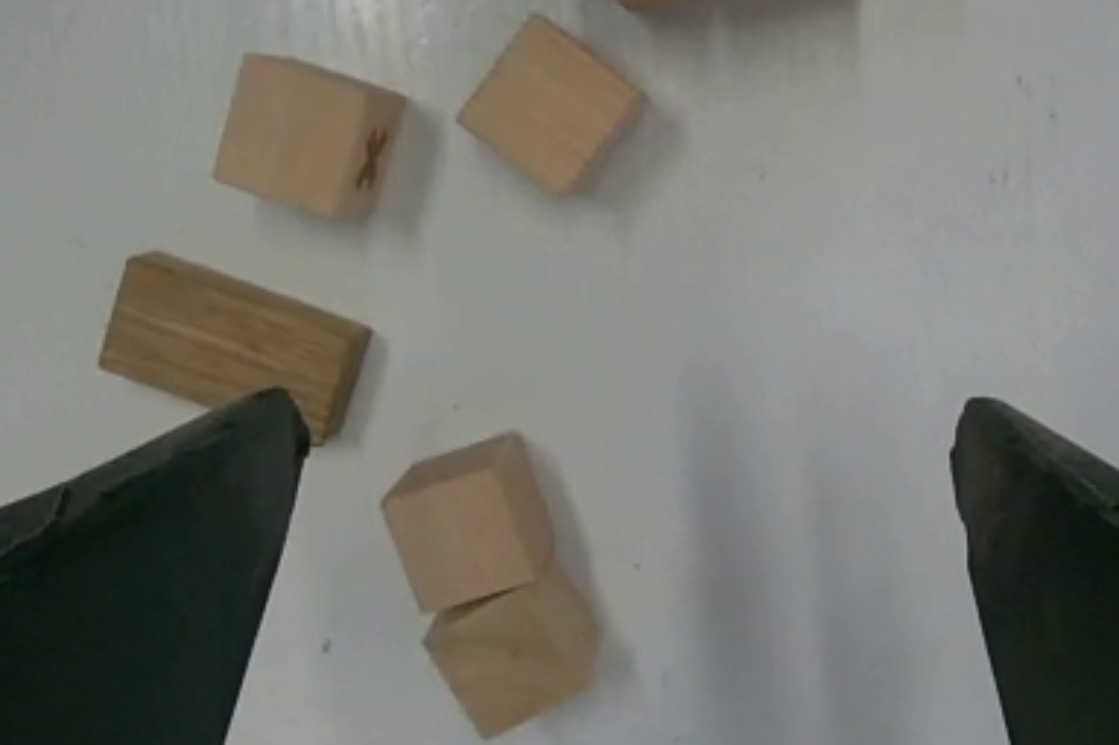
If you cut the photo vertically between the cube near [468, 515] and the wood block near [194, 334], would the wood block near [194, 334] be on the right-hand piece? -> No
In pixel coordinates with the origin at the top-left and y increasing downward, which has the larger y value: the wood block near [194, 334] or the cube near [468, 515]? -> The cube
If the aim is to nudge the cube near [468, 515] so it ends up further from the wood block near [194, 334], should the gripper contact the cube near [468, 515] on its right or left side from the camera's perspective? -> Left
